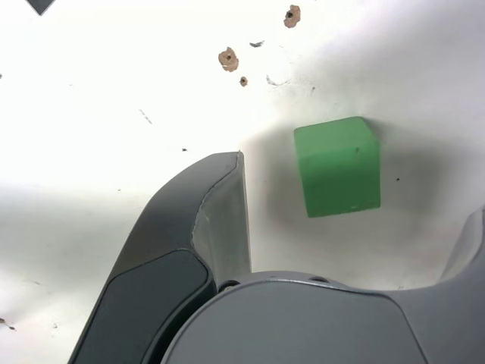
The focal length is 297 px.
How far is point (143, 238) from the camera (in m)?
0.08
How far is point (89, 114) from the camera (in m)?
0.19
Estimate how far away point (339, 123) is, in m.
0.17
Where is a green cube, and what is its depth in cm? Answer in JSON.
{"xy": [338, 166], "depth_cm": 15.1}
